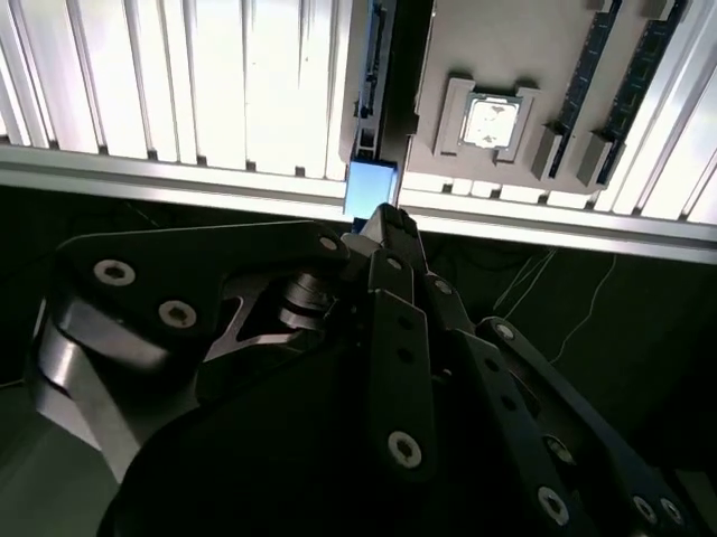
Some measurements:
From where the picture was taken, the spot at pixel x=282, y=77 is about 319 millimeters away.
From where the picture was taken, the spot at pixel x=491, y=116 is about 310 millimeters away.
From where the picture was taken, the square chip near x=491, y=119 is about 310 millimeters away.
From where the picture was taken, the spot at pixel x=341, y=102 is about 327 millimeters away.
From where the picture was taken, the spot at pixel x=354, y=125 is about 329 millimeters away.
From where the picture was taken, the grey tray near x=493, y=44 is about 295 millimeters away.
